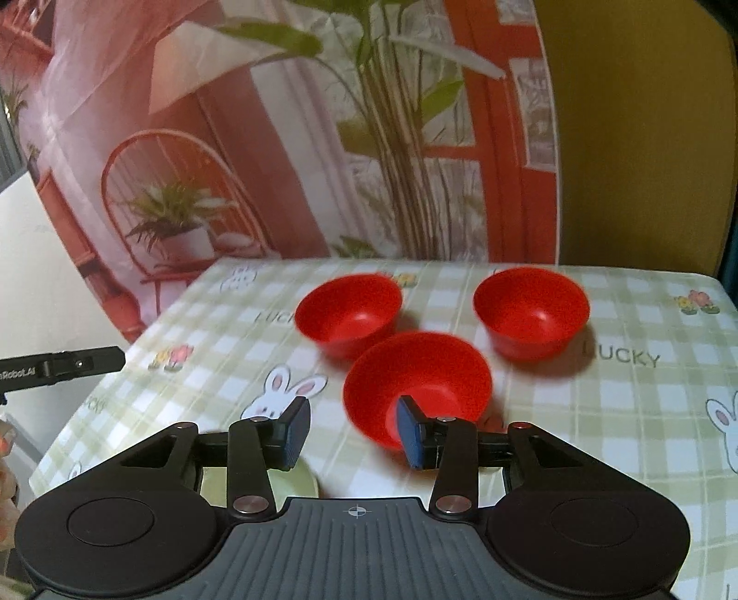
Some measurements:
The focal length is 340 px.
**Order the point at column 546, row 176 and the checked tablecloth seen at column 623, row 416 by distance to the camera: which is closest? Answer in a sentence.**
That's the checked tablecloth seen at column 623, row 416.

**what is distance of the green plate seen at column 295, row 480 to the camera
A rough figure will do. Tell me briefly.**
Depth: 0.23 m.

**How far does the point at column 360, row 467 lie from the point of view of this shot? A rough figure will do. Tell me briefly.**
Close to 0.27 m.

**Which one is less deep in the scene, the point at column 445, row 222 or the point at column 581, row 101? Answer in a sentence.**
It's the point at column 581, row 101.

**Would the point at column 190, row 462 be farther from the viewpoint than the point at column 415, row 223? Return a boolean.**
False

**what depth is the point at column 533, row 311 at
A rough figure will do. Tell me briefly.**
Around 0.34 m.

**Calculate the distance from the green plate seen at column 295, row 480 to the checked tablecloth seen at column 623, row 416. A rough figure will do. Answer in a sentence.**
It comes to 0.28 m.

